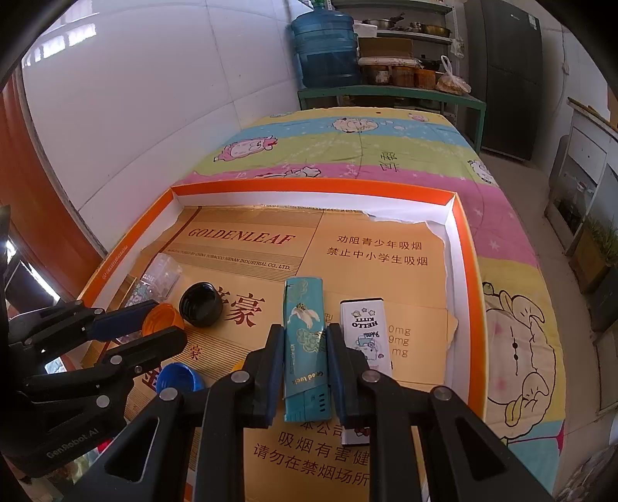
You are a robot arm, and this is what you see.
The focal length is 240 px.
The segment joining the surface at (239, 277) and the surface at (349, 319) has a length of 8.8cm.
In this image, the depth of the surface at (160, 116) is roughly 29.0cm.
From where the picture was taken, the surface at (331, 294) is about 14.8cm away.
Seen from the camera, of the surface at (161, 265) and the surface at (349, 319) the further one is the surface at (161, 265).
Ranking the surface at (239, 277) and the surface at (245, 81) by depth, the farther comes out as the surface at (245, 81).
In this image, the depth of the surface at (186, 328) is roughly 14.8cm.
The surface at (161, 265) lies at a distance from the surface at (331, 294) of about 13.3cm.
